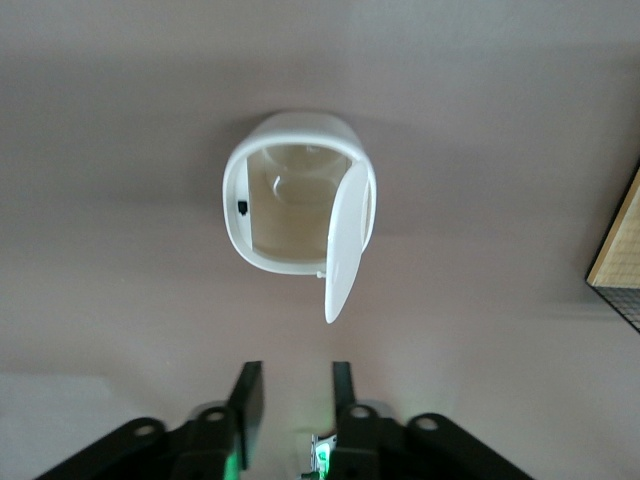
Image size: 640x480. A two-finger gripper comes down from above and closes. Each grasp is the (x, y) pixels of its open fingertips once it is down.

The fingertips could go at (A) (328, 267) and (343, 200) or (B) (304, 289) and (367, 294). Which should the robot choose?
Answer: B

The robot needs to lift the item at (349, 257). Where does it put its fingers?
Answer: [[298, 294], [375, 282]]

